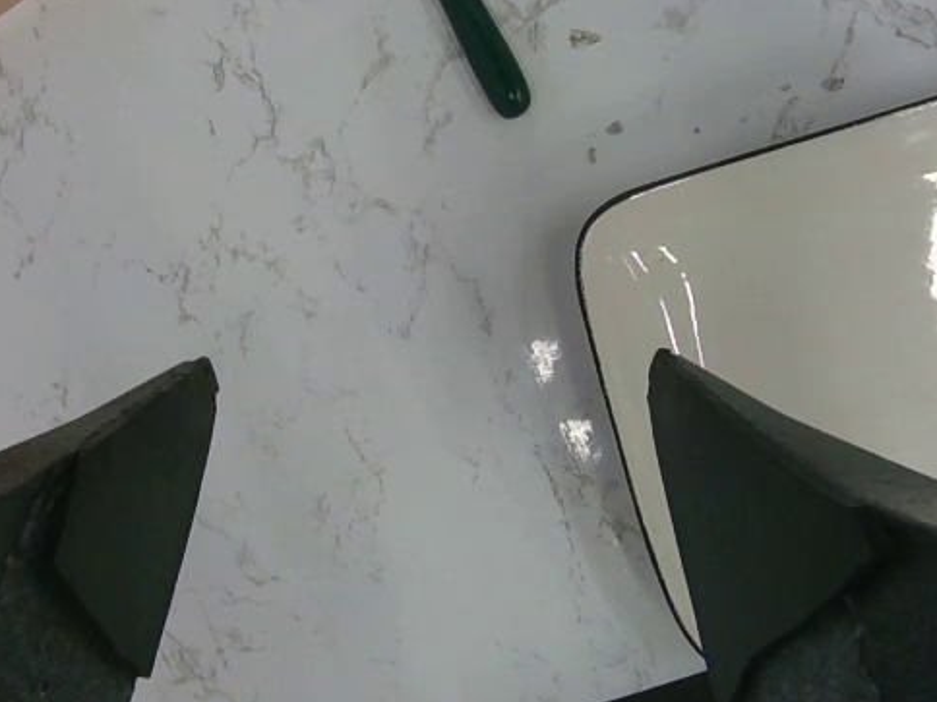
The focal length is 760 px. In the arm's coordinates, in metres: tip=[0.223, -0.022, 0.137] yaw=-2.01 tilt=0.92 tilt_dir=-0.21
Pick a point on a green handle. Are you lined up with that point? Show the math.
Green handle: at (488, 53)
Where the gripper would land, going straight down: (535, 331)
Gap right in the image ≈ -0.014 m
Gap up in the image ≈ 0.097 m
Image right, in the arm's axes = (cos(yaw), sin(yaw)) = (cos(-2.01), sin(-2.01)) = (-0.425, -0.905)
Image up, in the arm's axes = (-sin(yaw), cos(yaw)) = (0.905, -0.425)
Move = gap right × image right + gap up × image up = -0.014 × (-0.425, -0.905) + 0.097 × (0.905, -0.425) = (0.094, -0.029) m
New position = tip + move = (0.223, -0.022) + (0.094, -0.029) = (0.317, -0.051) m
Length of the move = √(0.094² + (-0.029)²) = 0.098 m
Lined up (within 0.02 m)? 0.098 ≥ 0.02, so no
